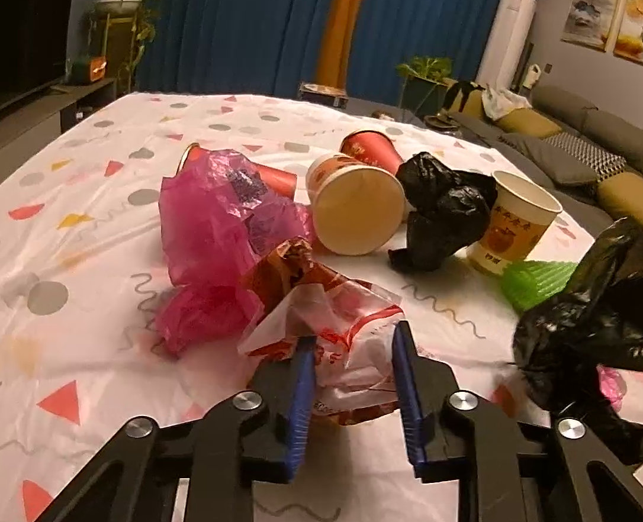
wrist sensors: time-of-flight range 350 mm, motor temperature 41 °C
How far back from the lens is the point at [613, 90], in m?
Roughly 1.797 metres.

How far is the big pink bag at [224, 236] to the point at [494, 37], in m?
Roughly 3.677 metres.

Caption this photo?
A gripper reaches for crumpled plastic bags and paper cups on a patterned tablecloth.

Need the closer of the point at [84, 245] and the point at [494, 37] to the camera.
The point at [84, 245].

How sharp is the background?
The background is a little soft, but the furniture and curtains are still easy to make out.

Between the big pink bag at [224, 236] and the point at [598, 54], which is nearer the lens?
The big pink bag at [224, 236].

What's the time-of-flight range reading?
350 mm

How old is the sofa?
Can't tell from the photo.

